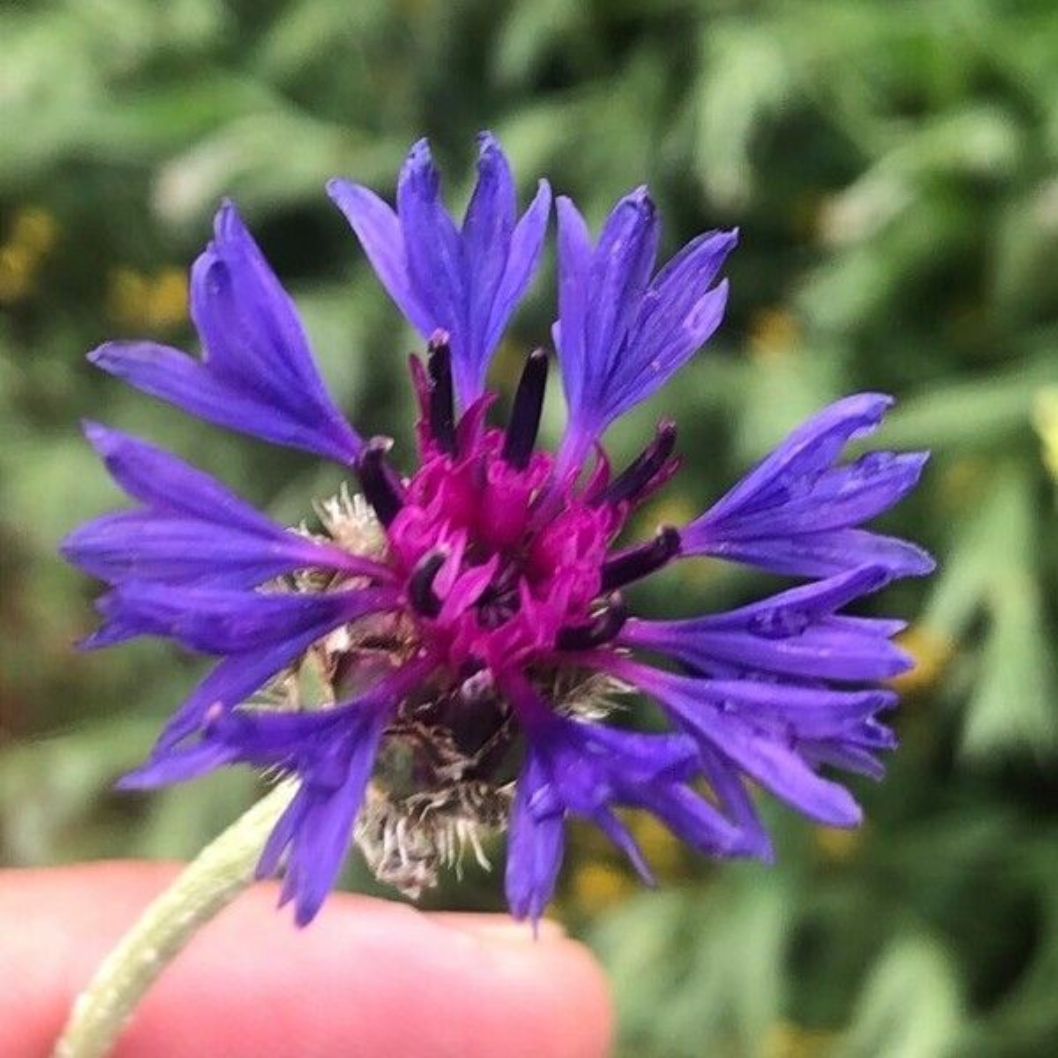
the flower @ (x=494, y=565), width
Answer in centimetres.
approximately 4 cm
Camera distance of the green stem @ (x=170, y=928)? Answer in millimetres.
approximately 123 mm
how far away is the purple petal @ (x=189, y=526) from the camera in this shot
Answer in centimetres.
approximately 11 cm
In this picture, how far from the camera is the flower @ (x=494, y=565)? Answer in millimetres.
approximately 119 mm
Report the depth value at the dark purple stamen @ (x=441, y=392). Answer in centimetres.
approximately 12 cm
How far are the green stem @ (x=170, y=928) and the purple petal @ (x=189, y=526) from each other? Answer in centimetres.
approximately 2 cm
